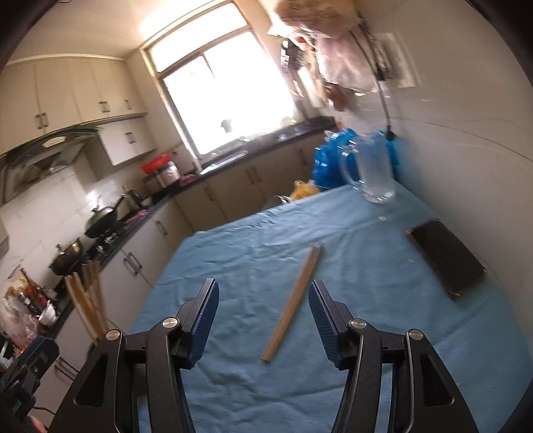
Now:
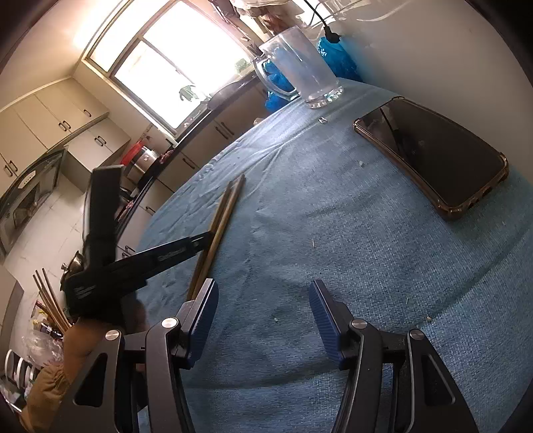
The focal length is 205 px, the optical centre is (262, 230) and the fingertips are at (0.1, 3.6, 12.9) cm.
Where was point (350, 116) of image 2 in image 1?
[403, 222]
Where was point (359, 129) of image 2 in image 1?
[410, 237]
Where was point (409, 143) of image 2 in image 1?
[439, 255]
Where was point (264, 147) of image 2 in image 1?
[332, 223]
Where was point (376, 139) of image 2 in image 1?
[421, 248]
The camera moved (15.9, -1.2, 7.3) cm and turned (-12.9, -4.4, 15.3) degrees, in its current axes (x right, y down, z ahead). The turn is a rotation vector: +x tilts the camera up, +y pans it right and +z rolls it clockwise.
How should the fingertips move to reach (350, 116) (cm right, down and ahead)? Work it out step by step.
Match in image 1: (403, 222)
Lens distortion: too large to triangulate
Estimated depth: about 21.9 cm
Right of the camera: about 11.4 cm
Down from the camera: about -14.8 cm
From the fingertips = (right, down, depth) - fingertips = (11.4, -14.8, 21.9) - (0.1, 3.6, 12.9) = (11.3, -18.4, 9.0) cm
Between the fingers? no
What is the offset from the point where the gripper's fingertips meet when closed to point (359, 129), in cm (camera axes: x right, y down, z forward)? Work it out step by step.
Match in image 1: (410, 237)
Lens distortion: too large to triangulate
Estimated depth: about 18.1 cm
Right of the camera: about 10.3 cm
Down from the camera: about -10.6 cm
From the fingertips = (right, down, depth) - fingertips = (10.3, -10.6, 18.1) - (0.1, 3.6, 12.9) = (10.2, -14.2, 5.2) cm
Between the fingers? no
